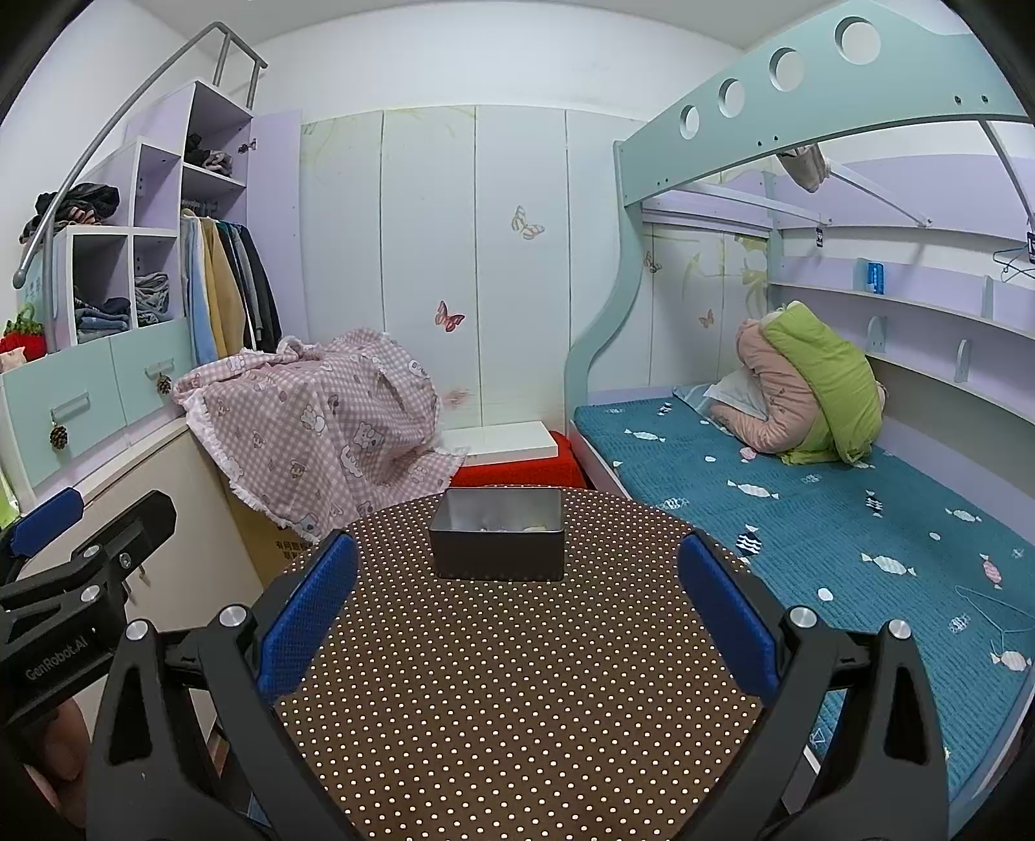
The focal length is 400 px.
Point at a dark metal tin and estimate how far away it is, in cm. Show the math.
Location: (497, 542)
Edges: (428, 532), (564, 534)
Span in pixels = √((564 - 428)² + (534 - 532)²) = 136 px
Physical span ≈ 14.1 cm
Depth = focal length · physical span / span in pixels = 400 · 14.1 / 136 = 41.5 cm
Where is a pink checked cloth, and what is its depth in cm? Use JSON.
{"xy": [324, 427], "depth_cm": 90.8}
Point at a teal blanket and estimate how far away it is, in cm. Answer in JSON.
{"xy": [808, 518], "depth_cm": 85.6}
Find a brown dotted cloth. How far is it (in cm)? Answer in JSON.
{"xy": [518, 680], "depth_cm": 28.7}
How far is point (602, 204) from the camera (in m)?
1.528
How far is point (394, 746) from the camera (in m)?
0.219
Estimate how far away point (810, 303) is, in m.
1.458
